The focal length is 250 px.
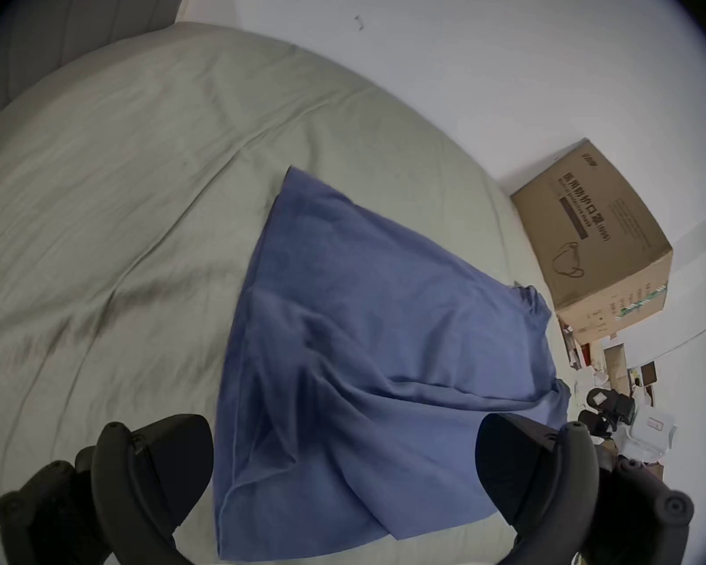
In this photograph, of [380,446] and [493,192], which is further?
[493,192]

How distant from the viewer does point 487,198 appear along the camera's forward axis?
654 millimetres

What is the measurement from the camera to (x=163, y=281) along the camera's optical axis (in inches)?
5.39

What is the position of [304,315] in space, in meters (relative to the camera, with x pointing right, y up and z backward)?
(-0.036, -0.024, -0.181)

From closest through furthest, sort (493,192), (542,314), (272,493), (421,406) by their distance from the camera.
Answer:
(272,493) → (421,406) → (542,314) → (493,192)

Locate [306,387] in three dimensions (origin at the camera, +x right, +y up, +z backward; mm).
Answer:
(-31, -70, -157)

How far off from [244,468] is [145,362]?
8.8 centimetres

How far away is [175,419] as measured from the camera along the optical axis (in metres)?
0.062

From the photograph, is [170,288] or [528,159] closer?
[170,288]

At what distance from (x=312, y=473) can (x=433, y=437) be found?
117 millimetres

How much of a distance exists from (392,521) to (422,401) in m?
0.108

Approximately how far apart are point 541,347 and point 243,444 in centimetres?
52.1

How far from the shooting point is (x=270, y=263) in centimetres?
18.8

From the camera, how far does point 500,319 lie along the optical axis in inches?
14.07

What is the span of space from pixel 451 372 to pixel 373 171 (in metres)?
0.280

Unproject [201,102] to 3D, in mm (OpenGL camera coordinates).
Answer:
(-189, 236, -230)

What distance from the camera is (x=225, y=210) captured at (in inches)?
7.34

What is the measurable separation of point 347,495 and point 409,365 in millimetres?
123

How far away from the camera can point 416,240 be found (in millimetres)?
308

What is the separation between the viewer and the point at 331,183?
0.272m

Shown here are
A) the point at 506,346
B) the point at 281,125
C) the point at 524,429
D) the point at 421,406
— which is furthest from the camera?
the point at 506,346

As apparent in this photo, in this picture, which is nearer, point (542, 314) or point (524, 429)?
point (524, 429)

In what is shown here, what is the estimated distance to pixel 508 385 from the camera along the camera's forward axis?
0.978 ft
